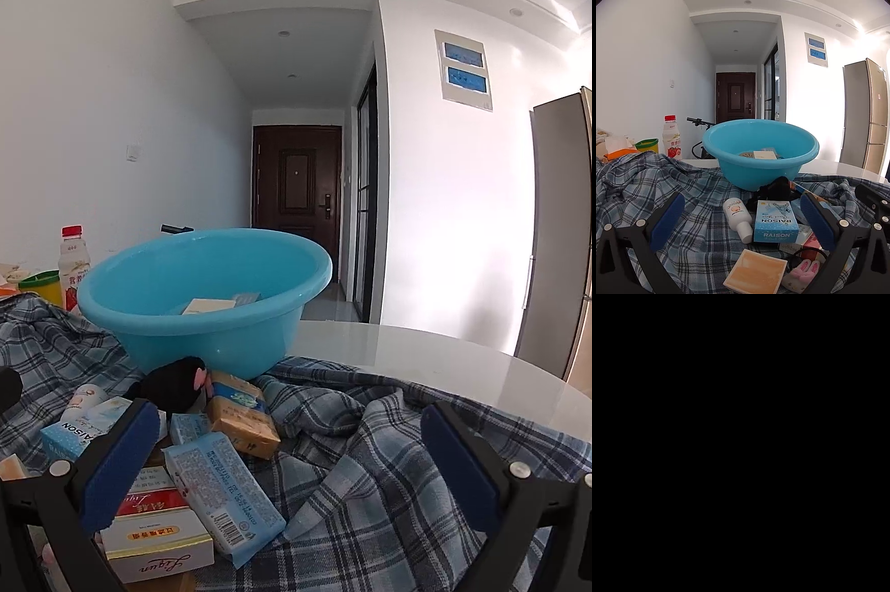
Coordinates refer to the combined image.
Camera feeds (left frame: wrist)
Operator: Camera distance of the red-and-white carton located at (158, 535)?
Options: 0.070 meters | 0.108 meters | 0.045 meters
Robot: 0.108 meters
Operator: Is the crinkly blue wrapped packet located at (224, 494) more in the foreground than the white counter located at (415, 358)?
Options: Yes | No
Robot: Yes
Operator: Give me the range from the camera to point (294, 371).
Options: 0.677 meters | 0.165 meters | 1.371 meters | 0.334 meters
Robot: 0.334 meters
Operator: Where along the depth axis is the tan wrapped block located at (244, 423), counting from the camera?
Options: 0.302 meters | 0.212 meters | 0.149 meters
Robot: 0.212 meters
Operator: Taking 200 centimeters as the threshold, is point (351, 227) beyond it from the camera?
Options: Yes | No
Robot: Yes
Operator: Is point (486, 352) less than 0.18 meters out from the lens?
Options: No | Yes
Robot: No
